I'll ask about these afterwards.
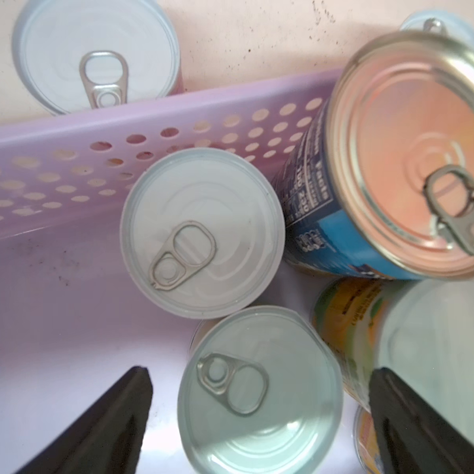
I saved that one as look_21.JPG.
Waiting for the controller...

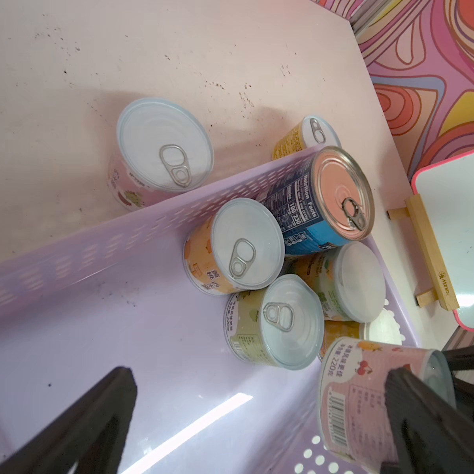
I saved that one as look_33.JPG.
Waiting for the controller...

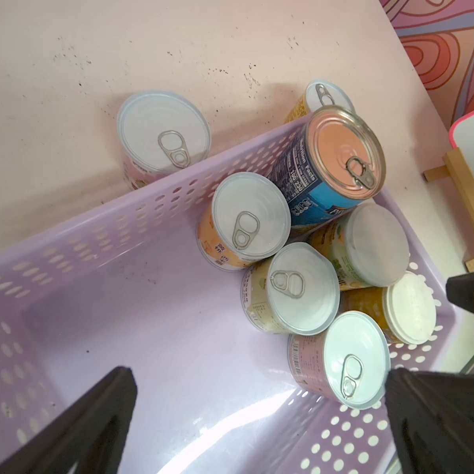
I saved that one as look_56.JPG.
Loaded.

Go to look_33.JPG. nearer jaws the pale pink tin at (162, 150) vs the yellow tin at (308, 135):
The pale pink tin
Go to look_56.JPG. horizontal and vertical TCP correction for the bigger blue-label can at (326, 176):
2 inches right / 1 inch up
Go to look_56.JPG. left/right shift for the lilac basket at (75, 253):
5 inches left
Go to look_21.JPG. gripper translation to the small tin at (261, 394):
0 inches right / 1 inch down / 1 inch forward
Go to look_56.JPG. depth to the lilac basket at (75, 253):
7 inches
